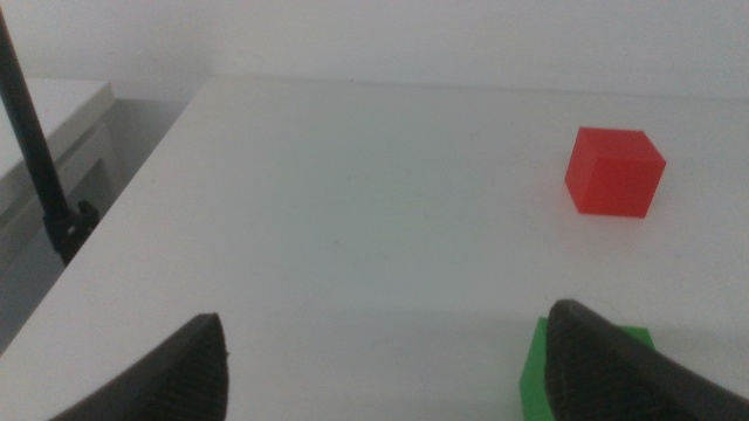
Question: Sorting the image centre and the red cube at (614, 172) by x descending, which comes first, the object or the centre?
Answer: the object

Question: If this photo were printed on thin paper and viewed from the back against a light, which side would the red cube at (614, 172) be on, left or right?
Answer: left

